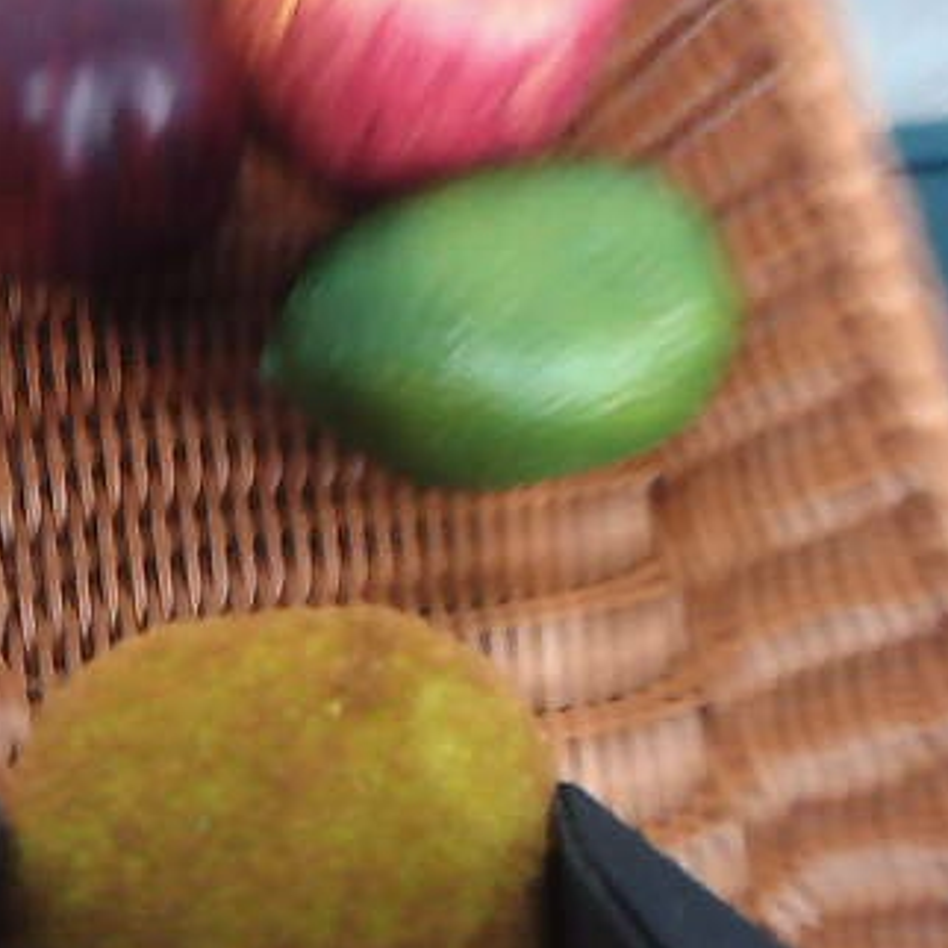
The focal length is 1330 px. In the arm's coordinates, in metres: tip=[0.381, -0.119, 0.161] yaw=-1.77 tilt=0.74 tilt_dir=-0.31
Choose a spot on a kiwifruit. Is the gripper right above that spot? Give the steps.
Kiwifruit: pixel (275, 908)
Where the gripper would land: (291, 832)
Gap right in the picture ≈ -0.003 m
Gap up in the picture ≈ -0.009 m
Picture right, in the arm's axes = (cos(yaw), sin(yaw)) = (cos(-1.77), sin(-1.77)) = (-0.198, -0.980)
Picture up, in the arm's axes = (-sin(yaw), cos(yaw)) = (0.980, -0.198)
Move = gap right · picture right + gap up · picture up = -0.003 · (-0.198, -0.980) + (-0.009) · (0.980, -0.198) = (-0.008, 0.005) m
Goal = tip + move = (0.381, -0.119) + (-0.008, 0.005) = (0.373, -0.114) m
Distance to move = √((-0.008)² + 0.005²) = 0.009 m
Lined up (within 0.02 m)? 0.009 < 0.02, so yes
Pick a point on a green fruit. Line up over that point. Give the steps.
Green fruit: pixel (510, 325)
Where the gripper would land: (291, 832)
Gap right in the picture ≈ 0.043 m
Gap up in the picture ≈ 0.089 m
Picture right, in the arm's axes = (cos(yaw), sin(yaw)) = (cos(-1.77), sin(-1.77)) = (-0.198, -0.980)
Picture up, in the arm's axes = (-sin(yaw), cos(yaw)) = (0.980, -0.198)
Move = gap right · picture right + gap up · picture up = 0.043 · (-0.198, -0.980) + 0.089 · (0.980, -0.198) = (0.079, -0.060) m
Goal = tip + move = (0.381, -0.119) + (0.079, -0.060) = (0.460, -0.179) m
Distance to move = √(0.079² + (-0.060)²) = 0.099 m
Lined up already (within 0.02 m)? 0.099 ≥ 0.02, so no
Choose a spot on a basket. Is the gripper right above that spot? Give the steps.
Basket: pixel (790, 658)
Where the gripper would land: (291, 832)
Gap right in the picture ≈ 0.097 m
Gap up in the picture ≈ 0.043 m
Picture right, in the arm's axes = (cos(yaw), sin(yaw)) = (cos(-1.77), sin(-1.77)) = (-0.198, -0.980)
Picture up, in the arm's axes = (-sin(yaw), cos(yaw)) = (0.980, -0.198)
Move = gap right · picture right + gap up · picture up = 0.097 · (-0.198, -0.980) + 0.043 · (0.980, -0.198) = (0.023, -0.104) m
Goal = tip + move = (0.381, -0.119) + (0.023, -0.104) = (0.404, -0.223) m
Distance to move = √(0.023² + (-0.104)²) = 0.107 m
Lined up (within 0.02 m)? 0.107 ≥ 0.02, so no
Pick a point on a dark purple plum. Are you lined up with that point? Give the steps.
Dark purple plum: pixel (69, 98)
Where the gripper would land: (291, 832)
Gap right in the picture ≈ -0.029 m
Gap up in the picture ≈ 0.121 m
Picture right, in the arm's axes = (cos(yaw), sin(yaw)) = (cos(-1.77), sin(-1.77)) = (-0.198, -0.980)
Picture up, in the arm's axes = (-sin(yaw), cos(yaw)) = (0.980, -0.198)
Move = gap right · picture right + gap up · picture up = -0.029 · (-0.198, -0.980) + 0.121 · (0.980, -0.198) = (0.124, 0.004) m
Goal = tip + move = (0.381, -0.119) + (0.124, 0.004) = (0.505, -0.115) m
Distance to move = √(0.124² + 0.004²) = 0.124 m
Lined up (within 0.02 m)? 0.124 ≥ 0.02, so no
